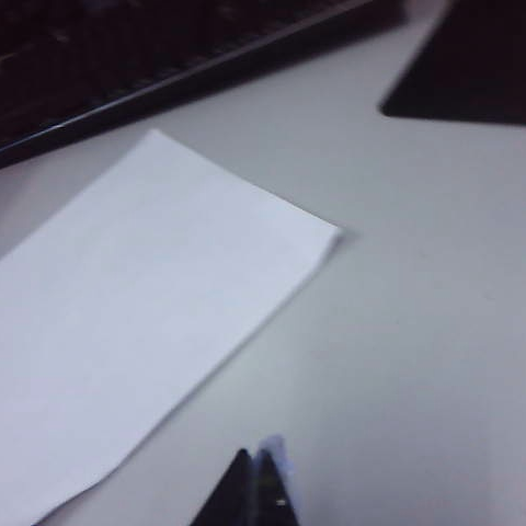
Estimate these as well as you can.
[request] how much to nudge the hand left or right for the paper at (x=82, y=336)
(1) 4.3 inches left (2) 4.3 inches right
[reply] (1) 4.3 inches left
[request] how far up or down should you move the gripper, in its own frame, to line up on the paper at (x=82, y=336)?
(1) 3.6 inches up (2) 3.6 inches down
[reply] (2) 3.6 inches down
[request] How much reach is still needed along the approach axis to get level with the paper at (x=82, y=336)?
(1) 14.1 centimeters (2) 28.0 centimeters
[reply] (1) 14.1 centimeters
